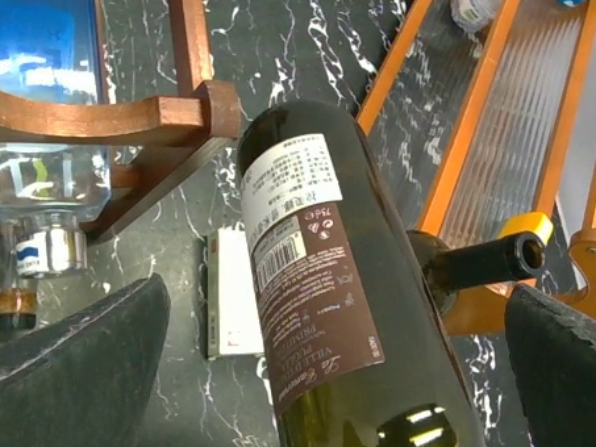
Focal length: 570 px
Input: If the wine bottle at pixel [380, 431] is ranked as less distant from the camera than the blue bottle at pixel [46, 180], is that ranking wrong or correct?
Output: correct
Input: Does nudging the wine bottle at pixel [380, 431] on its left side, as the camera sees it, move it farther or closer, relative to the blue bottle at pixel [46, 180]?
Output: farther
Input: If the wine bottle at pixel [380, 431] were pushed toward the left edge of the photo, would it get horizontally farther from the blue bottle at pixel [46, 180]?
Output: no
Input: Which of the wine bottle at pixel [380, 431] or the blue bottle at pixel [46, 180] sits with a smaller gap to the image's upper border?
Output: the blue bottle
